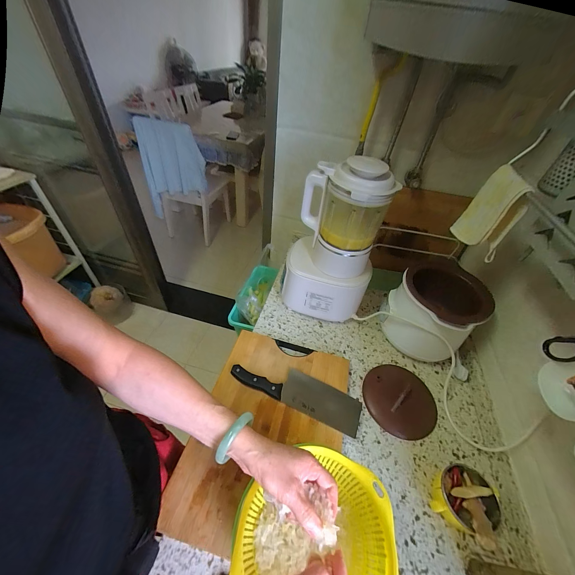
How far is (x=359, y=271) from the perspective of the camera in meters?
0.64

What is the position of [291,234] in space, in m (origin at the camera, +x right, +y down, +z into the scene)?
(0.014, -0.210, 0.982)

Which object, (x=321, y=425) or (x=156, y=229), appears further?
(x=156, y=229)

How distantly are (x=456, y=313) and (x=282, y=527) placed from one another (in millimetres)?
521

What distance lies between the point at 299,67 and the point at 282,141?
19.9 centimetres

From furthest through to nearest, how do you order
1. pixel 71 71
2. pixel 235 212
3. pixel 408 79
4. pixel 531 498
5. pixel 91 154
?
pixel 235 212, pixel 91 154, pixel 71 71, pixel 408 79, pixel 531 498

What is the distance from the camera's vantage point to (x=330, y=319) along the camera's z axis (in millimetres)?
721

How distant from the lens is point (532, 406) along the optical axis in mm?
480

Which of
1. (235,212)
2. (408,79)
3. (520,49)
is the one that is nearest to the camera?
(520,49)

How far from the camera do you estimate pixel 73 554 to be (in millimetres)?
207

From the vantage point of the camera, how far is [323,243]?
24.03 inches

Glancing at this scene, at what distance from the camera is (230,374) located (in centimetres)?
57.5

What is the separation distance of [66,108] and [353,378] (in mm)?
1316

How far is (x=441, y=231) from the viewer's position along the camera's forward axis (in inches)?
30.00

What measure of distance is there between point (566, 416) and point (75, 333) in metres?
0.56

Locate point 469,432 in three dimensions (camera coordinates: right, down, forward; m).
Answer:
(0.407, 0.325, 0.557)

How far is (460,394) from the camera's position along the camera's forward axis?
61.9 centimetres

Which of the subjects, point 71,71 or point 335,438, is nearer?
point 335,438

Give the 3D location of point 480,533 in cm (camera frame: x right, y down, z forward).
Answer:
(29.7, 38.0, 38.4)

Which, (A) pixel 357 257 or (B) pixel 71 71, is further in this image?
(B) pixel 71 71

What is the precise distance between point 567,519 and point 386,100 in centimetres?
93.6

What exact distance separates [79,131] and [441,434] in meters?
1.50

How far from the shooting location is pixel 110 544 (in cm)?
25.0
